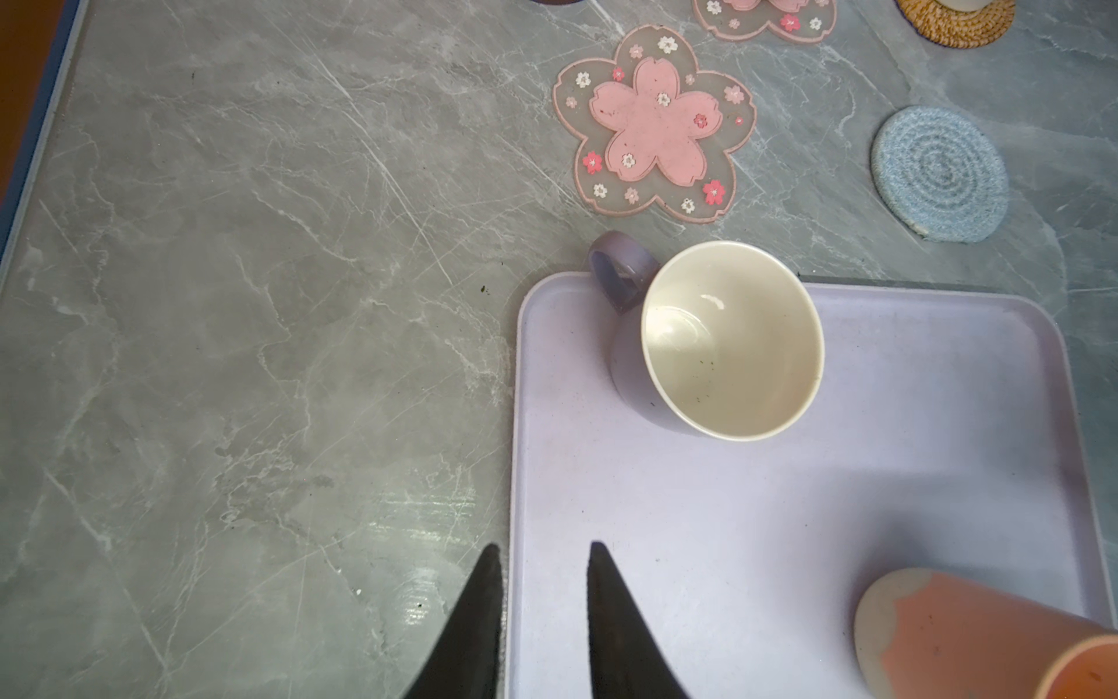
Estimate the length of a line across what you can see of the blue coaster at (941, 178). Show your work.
True size ≈ 10.9 cm
Opposite edges: (887, 121), (994, 229)
Size in pixels = √((994 - 887)² + (229 - 121)²) = 152 px
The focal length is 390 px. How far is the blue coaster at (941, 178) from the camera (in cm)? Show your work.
Distance from the camera = focal length · true size / size in pixels = 390 · 10.9 / 152 = 28.0 cm
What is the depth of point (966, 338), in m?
0.28
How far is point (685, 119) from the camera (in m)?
0.30
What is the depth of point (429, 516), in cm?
24.2
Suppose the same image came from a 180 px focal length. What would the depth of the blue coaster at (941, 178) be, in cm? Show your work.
Distance from the camera = focal length · true size / size in pixels = 180 · 10.9 / 152 = 12.9 cm
